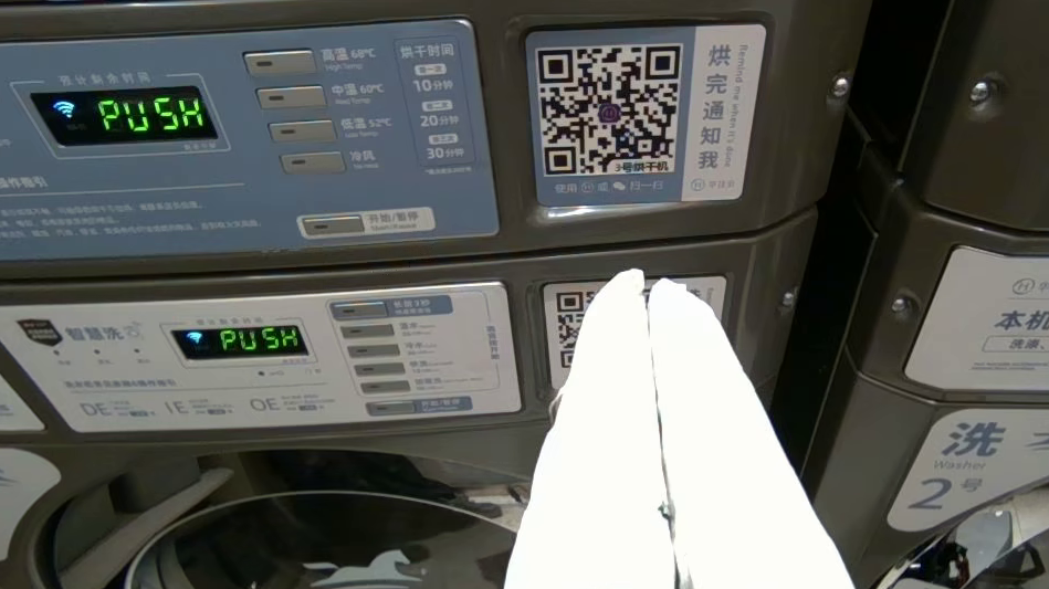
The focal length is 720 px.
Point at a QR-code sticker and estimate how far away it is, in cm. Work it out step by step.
Position in the image: (610, 86)
Edges: (540, 112), (678, 108)
Apparent size = sqrt((678 - 540)^2 + (112 - 108)^2) = 138 px
Actual size ≈ 6.1 cm
Distance from the camera = focal length * actual size / apparent size = 720 * 6.1 / 138 = 31.8 cm
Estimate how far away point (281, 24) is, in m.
0.275
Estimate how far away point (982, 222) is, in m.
0.376
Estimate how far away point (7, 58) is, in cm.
28.2
